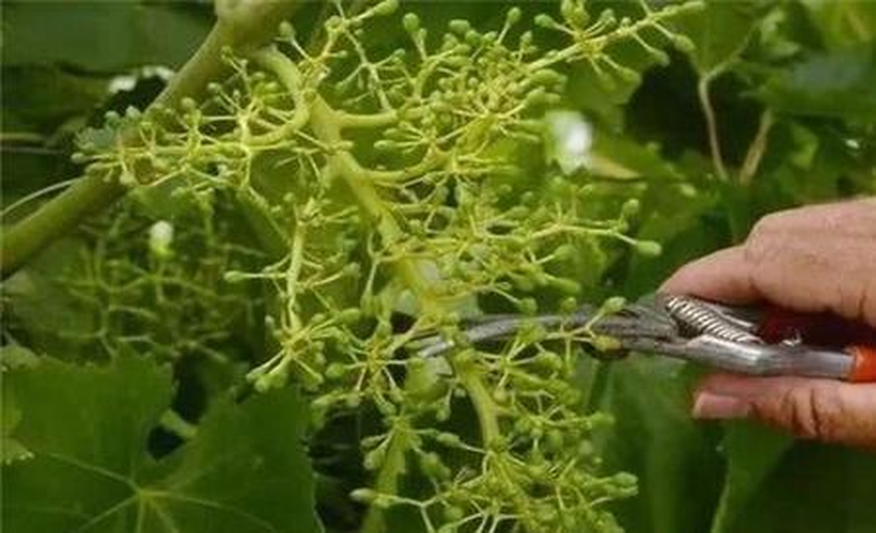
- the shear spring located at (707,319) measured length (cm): 2.7
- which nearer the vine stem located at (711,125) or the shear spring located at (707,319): shear spring
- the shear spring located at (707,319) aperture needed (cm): 0.7
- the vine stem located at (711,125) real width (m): 0.004
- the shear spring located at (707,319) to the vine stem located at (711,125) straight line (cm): 28.1
